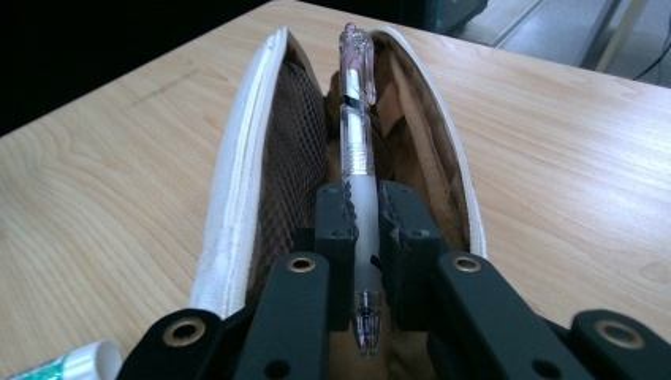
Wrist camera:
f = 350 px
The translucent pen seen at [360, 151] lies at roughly 0.115 m from the camera.
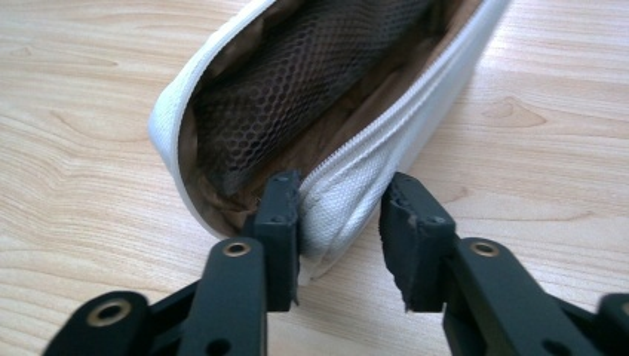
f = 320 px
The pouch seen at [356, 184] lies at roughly 0.089 m from the camera.
